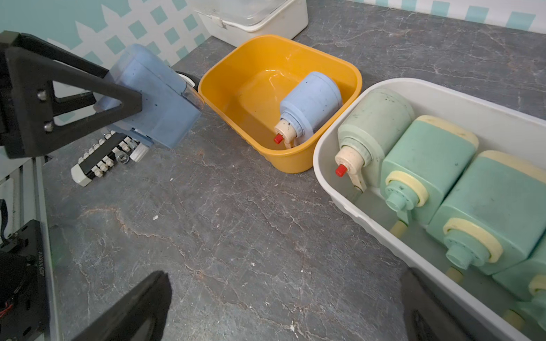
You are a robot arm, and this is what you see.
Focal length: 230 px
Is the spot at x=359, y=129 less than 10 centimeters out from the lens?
no
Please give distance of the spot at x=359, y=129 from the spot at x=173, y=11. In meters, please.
about 0.592 meters
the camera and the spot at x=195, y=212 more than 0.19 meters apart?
yes
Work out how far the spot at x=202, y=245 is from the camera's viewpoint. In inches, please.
about 12.3 inches
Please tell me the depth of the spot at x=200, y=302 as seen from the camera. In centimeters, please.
about 27.7 centimeters
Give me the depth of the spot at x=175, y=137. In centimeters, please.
about 26.1 centimeters
